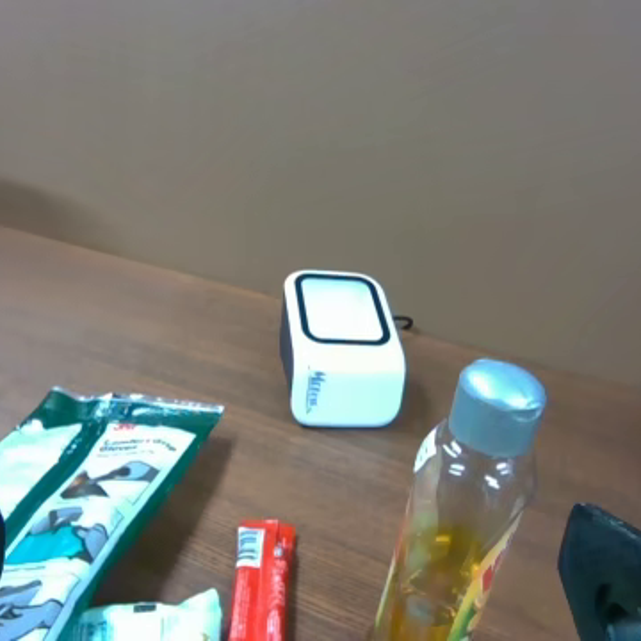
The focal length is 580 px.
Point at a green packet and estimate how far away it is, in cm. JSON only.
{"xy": [81, 474], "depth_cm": 33.9}
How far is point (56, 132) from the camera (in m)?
0.727
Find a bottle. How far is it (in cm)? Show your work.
Position in the image: (472, 490)
Edge pixels: (412, 494), (517, 521)
Apparent span = √((517 − 412)² + (521 − 494)²) = 108 px
Real span ≈ 3.9 cm
Depth = focal length × real span / apparent span = 580 × 3.9 / 108 = 20.9 cm
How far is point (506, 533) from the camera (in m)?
0.214
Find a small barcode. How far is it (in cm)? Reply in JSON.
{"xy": [250, 536], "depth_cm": 32.9}
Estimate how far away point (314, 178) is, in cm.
62.1
